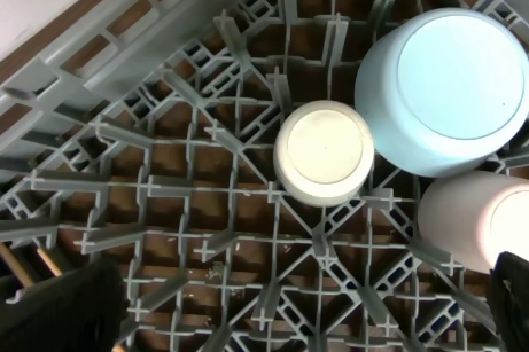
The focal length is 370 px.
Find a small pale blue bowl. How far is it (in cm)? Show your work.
Location: (443, 90)
Edges: (402, 24), (486, 157)
Apparent size = √((486 − 402)² + (157 − 24)²) = 157 px
Physical size ≈ 10.0 cm
Depth = focal length × physical size / apparent size = 370 × 10.0 / 157 = 23.6 cm
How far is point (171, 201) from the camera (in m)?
0.32
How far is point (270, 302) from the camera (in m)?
0.26
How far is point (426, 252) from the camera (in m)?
0.27
